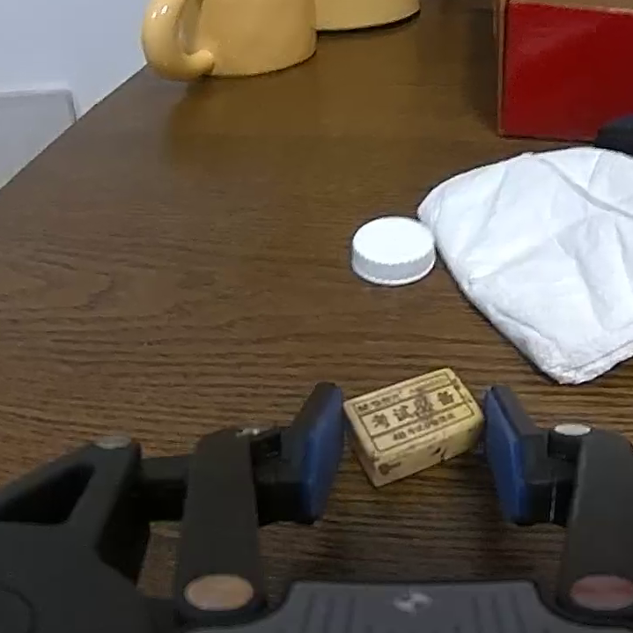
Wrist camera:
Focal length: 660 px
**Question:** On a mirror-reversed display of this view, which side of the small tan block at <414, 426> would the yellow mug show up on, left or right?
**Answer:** right

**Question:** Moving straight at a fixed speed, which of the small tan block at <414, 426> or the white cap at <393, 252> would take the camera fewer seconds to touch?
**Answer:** the small tan block

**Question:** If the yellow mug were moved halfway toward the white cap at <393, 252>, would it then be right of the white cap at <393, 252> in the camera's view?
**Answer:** no

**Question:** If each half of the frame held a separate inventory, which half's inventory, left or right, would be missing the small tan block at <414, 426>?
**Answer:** left

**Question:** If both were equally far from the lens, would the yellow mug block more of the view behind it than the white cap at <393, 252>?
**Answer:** yes

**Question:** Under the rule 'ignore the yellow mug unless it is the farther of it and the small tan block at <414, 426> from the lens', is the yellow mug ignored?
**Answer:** no

